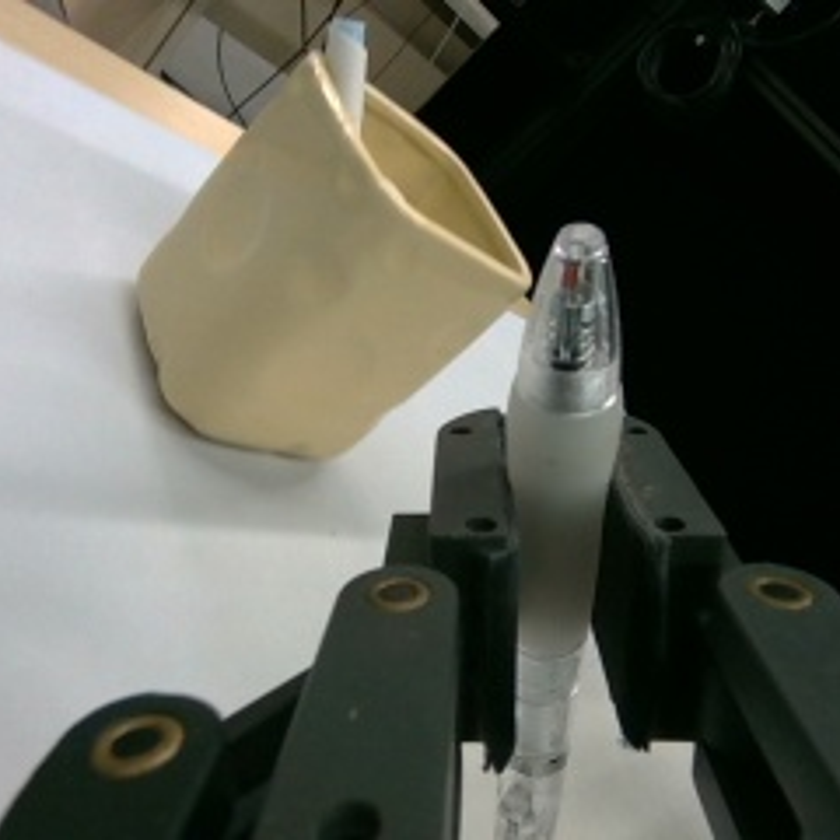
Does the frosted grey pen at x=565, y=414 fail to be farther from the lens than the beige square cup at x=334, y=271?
yes
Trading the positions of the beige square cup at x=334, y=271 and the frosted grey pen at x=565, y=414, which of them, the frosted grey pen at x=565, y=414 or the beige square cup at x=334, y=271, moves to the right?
the beige square cup
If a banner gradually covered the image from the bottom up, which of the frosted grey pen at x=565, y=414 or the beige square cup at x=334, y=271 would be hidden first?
the frosted grey pen
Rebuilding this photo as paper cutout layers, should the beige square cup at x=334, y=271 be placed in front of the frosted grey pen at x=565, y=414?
no
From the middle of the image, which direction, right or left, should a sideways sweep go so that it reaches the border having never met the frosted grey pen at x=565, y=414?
left
